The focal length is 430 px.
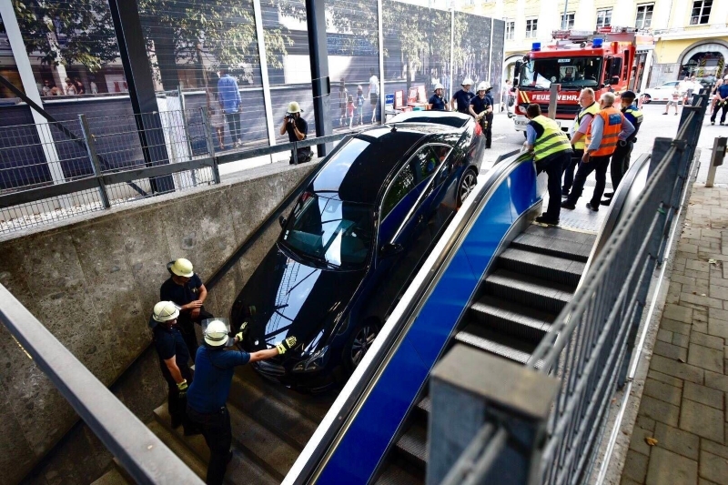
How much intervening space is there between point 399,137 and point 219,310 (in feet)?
12.4

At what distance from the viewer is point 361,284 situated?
464 centimetres

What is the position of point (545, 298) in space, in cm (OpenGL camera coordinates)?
(186, -58, -440)

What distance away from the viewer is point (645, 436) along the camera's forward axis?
119 inches

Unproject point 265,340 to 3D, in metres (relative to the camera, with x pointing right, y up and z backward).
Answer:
(-1.08, -1.07, -4.68)

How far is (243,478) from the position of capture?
14.9 ft

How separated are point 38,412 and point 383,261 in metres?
4.19

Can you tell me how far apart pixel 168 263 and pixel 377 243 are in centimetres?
270

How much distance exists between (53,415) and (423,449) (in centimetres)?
421

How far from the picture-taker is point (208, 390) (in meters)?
4.03

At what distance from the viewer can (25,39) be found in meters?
6.55

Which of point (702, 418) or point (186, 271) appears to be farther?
point (186, 271)

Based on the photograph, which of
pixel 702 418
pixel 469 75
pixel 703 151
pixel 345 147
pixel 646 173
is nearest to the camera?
pixel 702 418

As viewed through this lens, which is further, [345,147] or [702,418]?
[345,147]

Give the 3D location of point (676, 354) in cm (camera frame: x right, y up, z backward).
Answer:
(274, -98, -375)

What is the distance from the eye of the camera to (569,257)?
15.5 ft

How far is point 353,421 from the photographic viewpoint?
11.1 feet

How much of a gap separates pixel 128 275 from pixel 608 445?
5286 millimetres

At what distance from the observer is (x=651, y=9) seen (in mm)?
32844

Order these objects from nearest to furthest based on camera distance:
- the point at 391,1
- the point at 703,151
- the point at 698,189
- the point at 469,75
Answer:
1. the point at 698,189
2. the point at 703,151
3. the point at 391,1
4. the point at 469,75

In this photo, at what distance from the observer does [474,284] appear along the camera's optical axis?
459 centimetres

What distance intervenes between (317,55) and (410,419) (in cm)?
724
